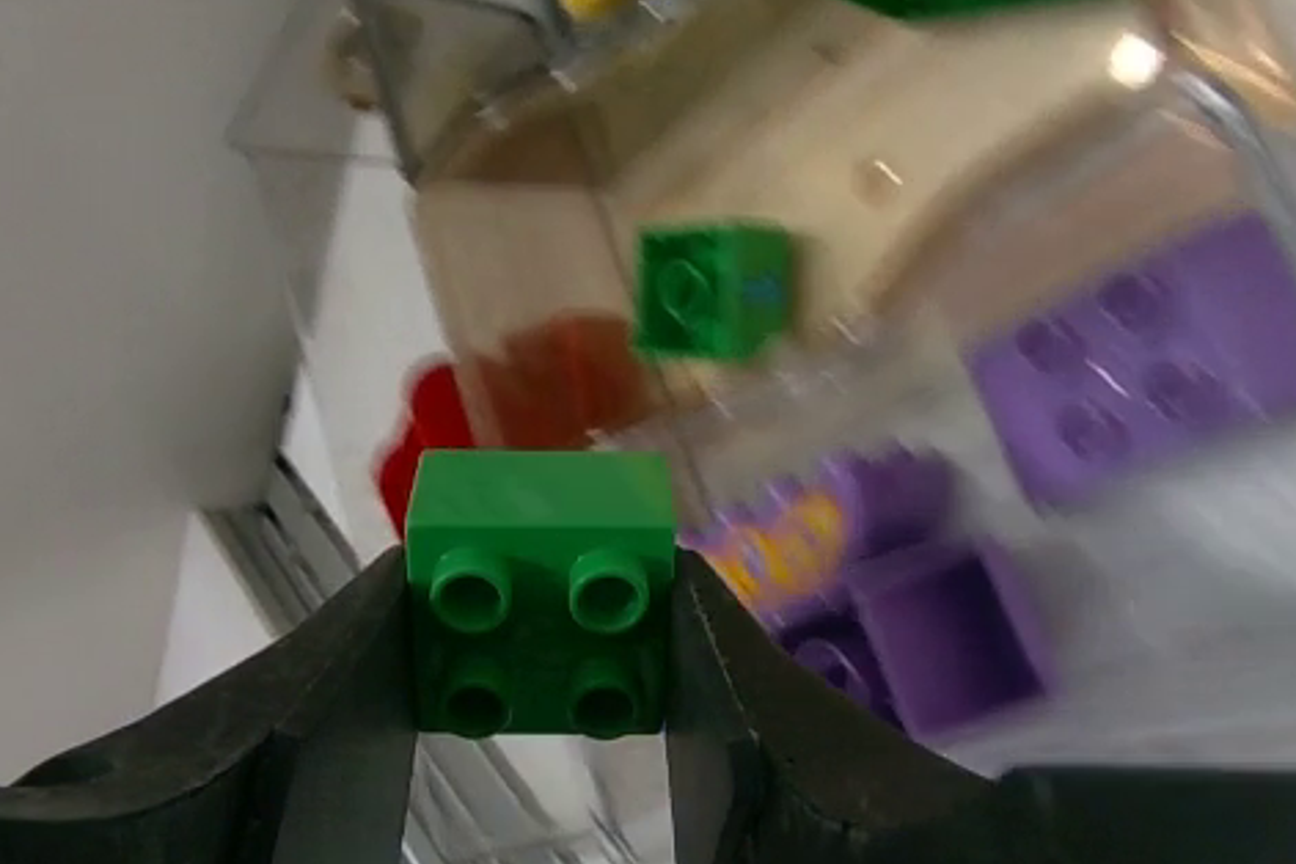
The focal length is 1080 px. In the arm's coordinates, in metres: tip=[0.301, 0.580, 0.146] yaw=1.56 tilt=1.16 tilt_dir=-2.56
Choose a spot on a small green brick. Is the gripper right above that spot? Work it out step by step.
Small green brick: pixel (537, 537)
Spot straight below the gripper: (899, 541)
Offset right in the picture ≈ 0.021 m, after correcting for the viewing angle (in raw pixels, the point is left of the landing spot)
Offset up in the picture ≈ 0.007 m
Picture right, in the arm's axes = (cos(yaw), sin(yaw)) = (cos(1.56), sin(1.56)) = (0.011, 1.000)
Picture up, in the arm's axes = (-sin(yaw), cos(yaw)) = (-1.000, 0.011)
Move = offset right · picture right + offset up · picture up = 0.021 · (0.011, 1.000) + 0.007 · (-1.000, 0.011) = (-0.007, 0.021) m
New position = tip + move = (0.301, 0.580) + (-0.007, 0.021) = (0.294, 0.601) m
Distance to move = √((-0.007)² + 0.021²) = 0.022 m
Lined up (within 0.02 m)? 0.022 ≥ 0.02, so no
